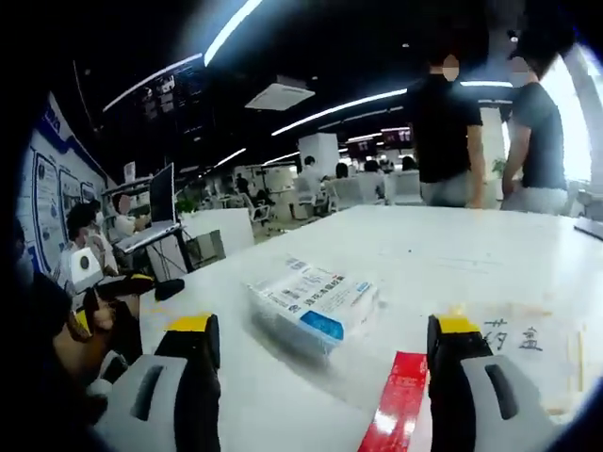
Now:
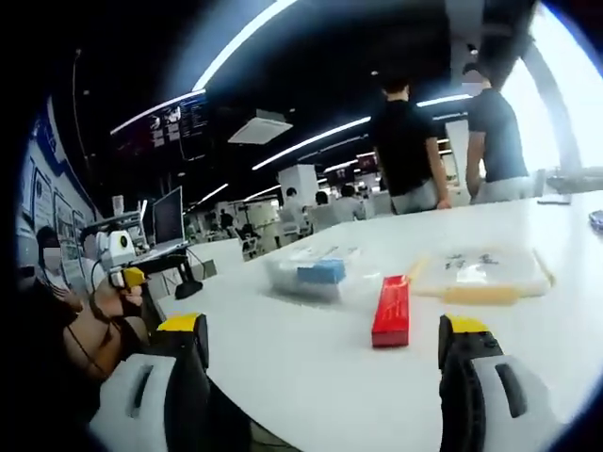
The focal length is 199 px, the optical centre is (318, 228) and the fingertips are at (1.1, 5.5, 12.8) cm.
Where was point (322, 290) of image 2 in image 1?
[308, 351]
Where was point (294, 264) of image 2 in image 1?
[274, 306]
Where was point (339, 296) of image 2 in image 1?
[330, 366]
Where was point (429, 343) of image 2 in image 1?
out of view
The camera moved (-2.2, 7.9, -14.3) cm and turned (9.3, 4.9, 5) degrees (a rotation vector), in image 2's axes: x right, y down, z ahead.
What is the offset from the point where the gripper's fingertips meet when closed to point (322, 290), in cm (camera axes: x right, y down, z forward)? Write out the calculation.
Match in image 1: (308, 351)
Lens distortion: too large to triangulate
Estimated depth ≈ 32.7 cm
Right of the camera ≈ 0.7 cm
Down from the camera ≈ 10.6 cm
Offset = (right, down, depth) − fingertips = (0.7, 10.6, 32.7) − (1.1, 5.5, 12.8) = (-0.4, 5.1, 19.9) cm
Between the fingers? no
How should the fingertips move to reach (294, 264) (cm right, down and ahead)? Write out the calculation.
Match in image 1: (274, 306)
Lens distortion: small
With the camera's turn undone = (274, 306) rotated by (-9.3, -4.9, -5) degrees = (260, 353)
Shift in y = 353 − 264 = 89 px
Pixels from centre = 353 − 228 = 125 px
Depth = (focal length × move down − pixels from centre × move ahead) / shift = (199 × 7.9 − 125 × (-14.3)) / 89 = (1572.1 − (-1787.5)) / 89 = 3359.6 / 89 = 37.7 cm
Right of the camera ≈ -4.7 cm
Down from the camera ≈ 7.0 cm
Offset = (right, down, depth) − fingertips = (-4.7, 7.0, 37.7) − (1.1, 5.5, 12.8) = (-5.8, 1.5, 24.9) cm
Between the fingers? no
